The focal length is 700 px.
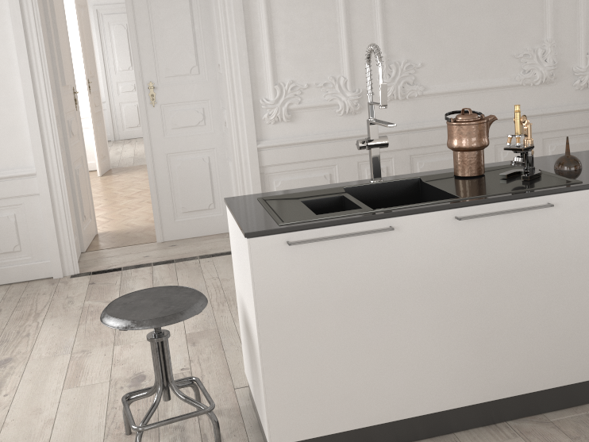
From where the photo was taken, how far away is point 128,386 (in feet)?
10.9

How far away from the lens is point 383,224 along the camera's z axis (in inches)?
95.9

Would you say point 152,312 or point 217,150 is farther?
point 217,150

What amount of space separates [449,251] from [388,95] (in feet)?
9.92

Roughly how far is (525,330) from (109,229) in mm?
4592

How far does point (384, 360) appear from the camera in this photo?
2550 mm

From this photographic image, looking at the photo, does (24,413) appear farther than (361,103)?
No

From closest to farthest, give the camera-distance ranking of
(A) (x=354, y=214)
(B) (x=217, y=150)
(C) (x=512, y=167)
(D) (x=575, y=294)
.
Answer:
(A) (x=354, y=214)
(D) (x=575, y=294)
(C) (x=512, y=167)
(B) (x=217, y=150)

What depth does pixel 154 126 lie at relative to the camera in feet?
18.4

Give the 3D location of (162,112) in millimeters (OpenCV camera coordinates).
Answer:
(-1058, -873, 5608)

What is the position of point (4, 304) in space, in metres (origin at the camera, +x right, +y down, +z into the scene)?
(-1.89, 0.54, 4.66)

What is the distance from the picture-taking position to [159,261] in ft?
17.4

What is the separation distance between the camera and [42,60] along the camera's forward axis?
4.81 meters

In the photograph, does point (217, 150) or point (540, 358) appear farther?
point (217, 150)

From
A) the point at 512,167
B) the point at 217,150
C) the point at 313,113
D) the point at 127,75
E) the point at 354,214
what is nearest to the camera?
the point at 354,214

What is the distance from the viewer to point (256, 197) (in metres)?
2.89

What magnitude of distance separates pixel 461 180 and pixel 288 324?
98cm

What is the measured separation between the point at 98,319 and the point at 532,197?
107 inches

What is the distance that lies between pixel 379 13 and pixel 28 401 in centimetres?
357

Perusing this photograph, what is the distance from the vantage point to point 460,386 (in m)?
2.64

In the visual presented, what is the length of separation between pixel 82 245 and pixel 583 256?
4.18 meters

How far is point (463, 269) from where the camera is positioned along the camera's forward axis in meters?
2.54

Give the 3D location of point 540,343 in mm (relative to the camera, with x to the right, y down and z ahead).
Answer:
(933, 463, 2671)
